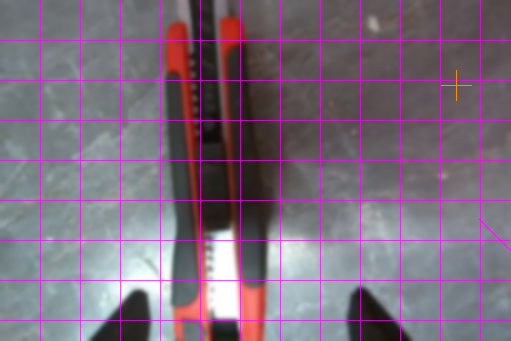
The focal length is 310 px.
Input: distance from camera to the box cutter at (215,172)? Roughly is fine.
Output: 0.12 metres.
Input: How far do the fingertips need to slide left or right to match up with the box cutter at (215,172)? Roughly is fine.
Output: Left 0.01 metres.
